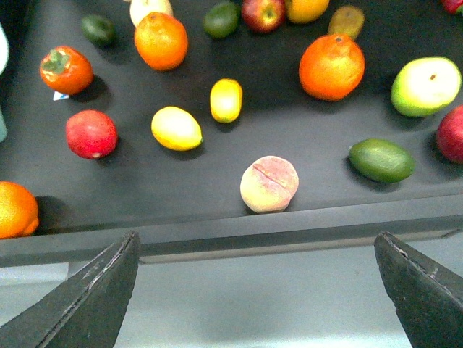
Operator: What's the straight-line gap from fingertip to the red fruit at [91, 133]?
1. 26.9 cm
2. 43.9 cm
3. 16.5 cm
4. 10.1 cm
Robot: 2
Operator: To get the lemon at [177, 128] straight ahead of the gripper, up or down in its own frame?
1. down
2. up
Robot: 1
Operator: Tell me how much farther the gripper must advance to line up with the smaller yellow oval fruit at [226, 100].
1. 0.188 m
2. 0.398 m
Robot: 2
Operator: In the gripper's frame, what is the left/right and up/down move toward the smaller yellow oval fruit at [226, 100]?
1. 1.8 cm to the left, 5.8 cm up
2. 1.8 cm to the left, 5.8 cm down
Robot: 2
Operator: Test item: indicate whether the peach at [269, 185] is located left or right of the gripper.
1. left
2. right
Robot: 2
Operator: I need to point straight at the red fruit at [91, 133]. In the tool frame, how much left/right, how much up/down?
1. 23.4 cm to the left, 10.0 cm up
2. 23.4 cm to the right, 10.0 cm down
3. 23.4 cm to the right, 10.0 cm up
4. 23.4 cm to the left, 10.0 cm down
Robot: 4
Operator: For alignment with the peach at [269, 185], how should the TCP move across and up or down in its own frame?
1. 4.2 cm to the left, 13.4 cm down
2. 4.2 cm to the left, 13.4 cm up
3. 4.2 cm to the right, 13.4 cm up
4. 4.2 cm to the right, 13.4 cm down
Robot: 4
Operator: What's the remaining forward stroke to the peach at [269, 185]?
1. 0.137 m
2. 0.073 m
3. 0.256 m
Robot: 3
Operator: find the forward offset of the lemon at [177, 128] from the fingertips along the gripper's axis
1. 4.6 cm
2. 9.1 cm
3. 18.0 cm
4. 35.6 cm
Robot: 4
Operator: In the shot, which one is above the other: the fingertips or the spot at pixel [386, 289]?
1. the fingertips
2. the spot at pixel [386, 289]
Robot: 1
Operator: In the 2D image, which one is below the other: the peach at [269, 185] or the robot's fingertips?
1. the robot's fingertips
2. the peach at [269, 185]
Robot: 1
